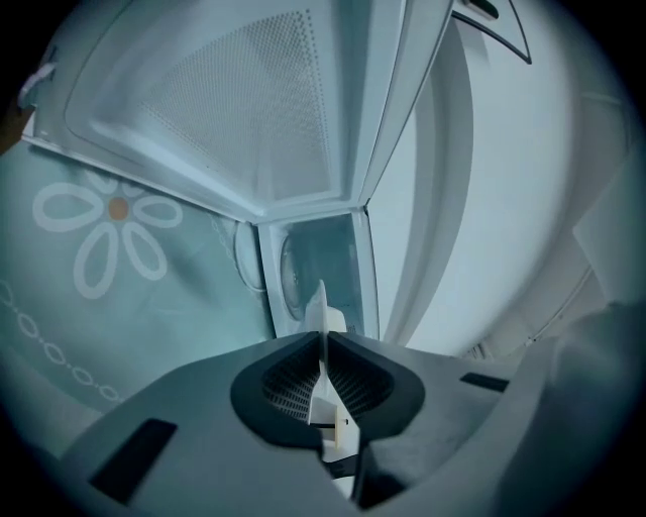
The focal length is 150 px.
Relative to the camera, the point at (340, 178) sits at a depth of 7.6 inches.
As for the point at (240, 177) and the point at (264, 238), the farther away is the point at (264, 238).
The extra depth of the point at (435, 187) over the point at (279, 194) is 14.5 inches.
From the viewpoint of this photo, the point at (206, 267) is 7.5 inches away.
The point at (421, 307) appears at a camera distance of 37.6 inches.
Taking depth into account, the point at (435, 187) and the point at (206, 267) are 34.9 inches apart.
